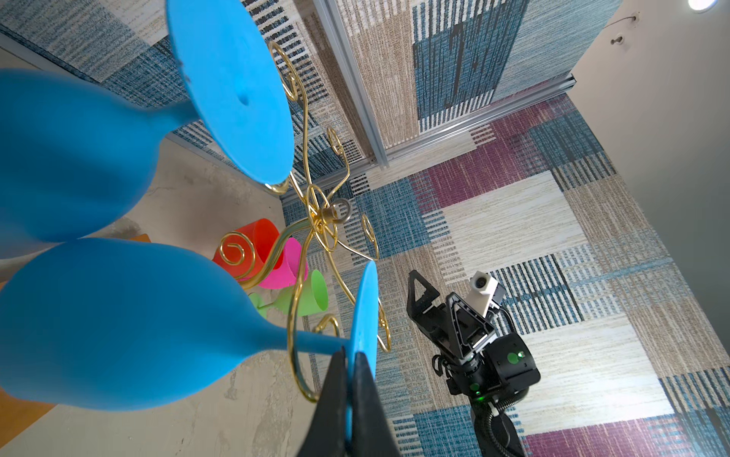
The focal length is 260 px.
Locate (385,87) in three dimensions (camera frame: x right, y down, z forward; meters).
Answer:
(0.074, -0.293, 0.592)

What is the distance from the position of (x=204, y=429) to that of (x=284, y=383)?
0.739ft

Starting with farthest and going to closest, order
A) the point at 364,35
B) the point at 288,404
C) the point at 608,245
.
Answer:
the point at 608,245 > the point at 288,404 > the point at 364,35

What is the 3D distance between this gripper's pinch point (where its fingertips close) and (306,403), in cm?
67.9

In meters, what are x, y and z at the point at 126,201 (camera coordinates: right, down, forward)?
(-0.112, -0.010, 0.126)

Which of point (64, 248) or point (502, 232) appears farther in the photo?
point (502, 232)

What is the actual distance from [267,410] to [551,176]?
90.0 cm

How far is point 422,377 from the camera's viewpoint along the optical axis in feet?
2.360

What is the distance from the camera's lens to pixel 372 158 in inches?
34.35

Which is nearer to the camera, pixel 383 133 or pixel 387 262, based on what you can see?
pixel 383 133

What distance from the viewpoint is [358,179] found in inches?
36.00

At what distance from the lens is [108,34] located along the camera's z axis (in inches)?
14.02

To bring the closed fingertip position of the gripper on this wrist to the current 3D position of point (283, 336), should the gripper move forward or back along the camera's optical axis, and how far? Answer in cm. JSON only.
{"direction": "forward", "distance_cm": 2.7}

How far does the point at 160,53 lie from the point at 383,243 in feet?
2.199

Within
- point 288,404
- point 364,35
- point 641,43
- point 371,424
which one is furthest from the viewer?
point 641,43

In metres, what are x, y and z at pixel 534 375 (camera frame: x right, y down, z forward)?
(0.286, 0.226, 0.403)

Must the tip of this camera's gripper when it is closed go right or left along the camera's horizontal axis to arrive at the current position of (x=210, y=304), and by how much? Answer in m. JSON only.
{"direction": "left", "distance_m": 0.067}

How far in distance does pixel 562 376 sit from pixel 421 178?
608 millimetres

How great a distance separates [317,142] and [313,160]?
0.084 m

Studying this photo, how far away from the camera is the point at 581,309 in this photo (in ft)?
2.089

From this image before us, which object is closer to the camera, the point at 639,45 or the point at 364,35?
the point at 364,35

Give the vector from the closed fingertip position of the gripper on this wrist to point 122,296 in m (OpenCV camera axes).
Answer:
(-0.098, -0.021, 0.013)

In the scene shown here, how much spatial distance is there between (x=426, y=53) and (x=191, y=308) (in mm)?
597

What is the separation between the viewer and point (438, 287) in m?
0.755

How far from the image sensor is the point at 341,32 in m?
0.387

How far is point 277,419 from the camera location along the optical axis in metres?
0.540

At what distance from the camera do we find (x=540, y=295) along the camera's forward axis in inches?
26.40
